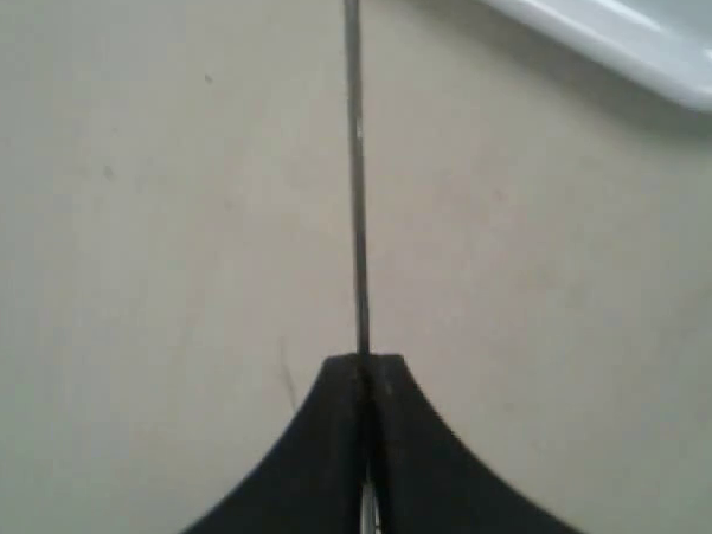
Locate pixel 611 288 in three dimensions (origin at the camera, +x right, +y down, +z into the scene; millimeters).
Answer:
(99, 8, 228)

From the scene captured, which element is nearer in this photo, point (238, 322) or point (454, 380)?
point (454, 380)

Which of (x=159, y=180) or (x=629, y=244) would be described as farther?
(x=159, y=180)

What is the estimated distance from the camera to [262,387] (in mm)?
302

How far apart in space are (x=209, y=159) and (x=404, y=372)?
17.8cm

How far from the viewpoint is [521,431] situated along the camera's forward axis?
0.267 metres

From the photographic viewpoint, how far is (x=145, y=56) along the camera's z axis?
0.242 m

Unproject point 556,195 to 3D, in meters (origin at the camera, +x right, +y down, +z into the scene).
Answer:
(0.075, -0.027, 0.219)

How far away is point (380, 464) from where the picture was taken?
9.1 cm

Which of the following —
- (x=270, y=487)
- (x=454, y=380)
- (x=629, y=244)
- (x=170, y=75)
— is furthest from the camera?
(x=454, y=380)

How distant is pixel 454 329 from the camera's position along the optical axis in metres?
0.255

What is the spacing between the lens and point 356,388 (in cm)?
10.1

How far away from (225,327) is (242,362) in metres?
0.021

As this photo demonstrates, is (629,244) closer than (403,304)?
Yes

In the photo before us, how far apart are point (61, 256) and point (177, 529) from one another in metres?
0.186

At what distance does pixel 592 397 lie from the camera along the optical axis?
250 millimetres

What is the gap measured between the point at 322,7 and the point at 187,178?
0.098m

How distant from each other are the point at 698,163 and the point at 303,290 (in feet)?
0.538

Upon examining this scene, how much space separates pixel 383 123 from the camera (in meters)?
0.226

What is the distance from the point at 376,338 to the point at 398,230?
0.055 meters

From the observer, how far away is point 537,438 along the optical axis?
266mm

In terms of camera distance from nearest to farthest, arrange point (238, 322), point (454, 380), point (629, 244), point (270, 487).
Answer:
point (270, 487) < point (629, 244) < point (454, 380) < point (238, 322)

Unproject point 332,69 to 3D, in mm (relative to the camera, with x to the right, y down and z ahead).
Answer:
(-9, -76, 222)
